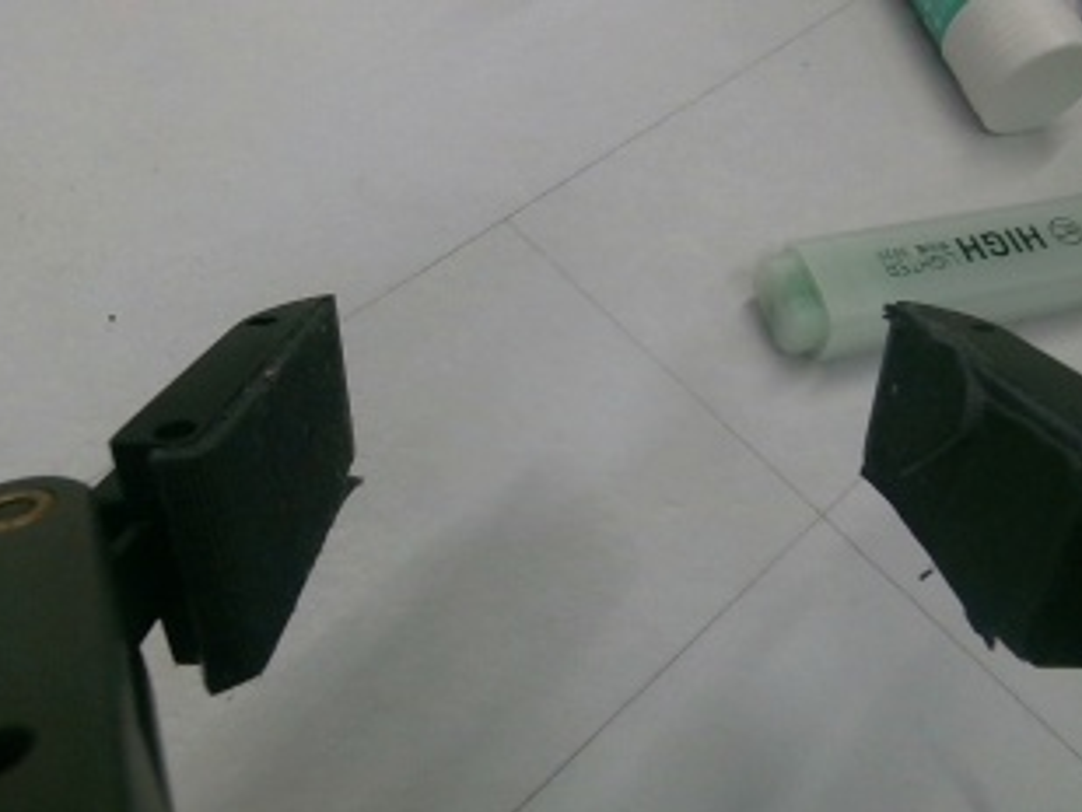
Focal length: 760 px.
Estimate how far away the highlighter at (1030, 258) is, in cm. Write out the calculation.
True span ≈ 2.3 cm
Opposite edges: (1020, 208), (1042, 314)
Span in pixels = √((1042 − 1020)² + (314 − 208)²) = 108 px
Depth = focal length × true span / span in pixels = 760 × 2.3 / 108 = 16.2 cm
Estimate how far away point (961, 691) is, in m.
0.126
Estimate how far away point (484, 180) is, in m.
0.177
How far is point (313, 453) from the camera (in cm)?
9.8
